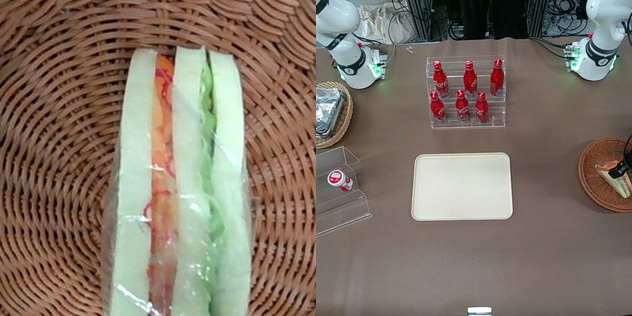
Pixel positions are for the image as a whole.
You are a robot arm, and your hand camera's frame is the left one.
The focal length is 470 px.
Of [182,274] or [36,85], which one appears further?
[36,85]

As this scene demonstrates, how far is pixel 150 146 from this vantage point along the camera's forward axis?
177 mm

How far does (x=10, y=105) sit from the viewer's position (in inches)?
9.97

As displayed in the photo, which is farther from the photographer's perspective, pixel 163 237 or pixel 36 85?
pixel 36 85

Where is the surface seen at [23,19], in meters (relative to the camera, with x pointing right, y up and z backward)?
(-0.065, 0.067, -0.239)

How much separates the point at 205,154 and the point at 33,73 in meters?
0.12

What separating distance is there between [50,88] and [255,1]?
0.11 meters

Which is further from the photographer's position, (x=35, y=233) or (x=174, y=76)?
(x=35, y=233)

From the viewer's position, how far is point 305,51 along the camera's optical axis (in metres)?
0.22

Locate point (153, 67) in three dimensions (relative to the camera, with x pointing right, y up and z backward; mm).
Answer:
(-1, 37, -200)

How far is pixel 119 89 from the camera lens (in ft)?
0.79

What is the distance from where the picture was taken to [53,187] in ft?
0.85

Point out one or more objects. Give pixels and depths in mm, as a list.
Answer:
- sandwich (178,255): 160 mm

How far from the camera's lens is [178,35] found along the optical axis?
0.767 feet

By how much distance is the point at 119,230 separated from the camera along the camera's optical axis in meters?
0.16

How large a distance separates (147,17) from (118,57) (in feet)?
0.08

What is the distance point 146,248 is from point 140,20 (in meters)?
0.12

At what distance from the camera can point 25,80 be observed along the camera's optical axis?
0.25 meters
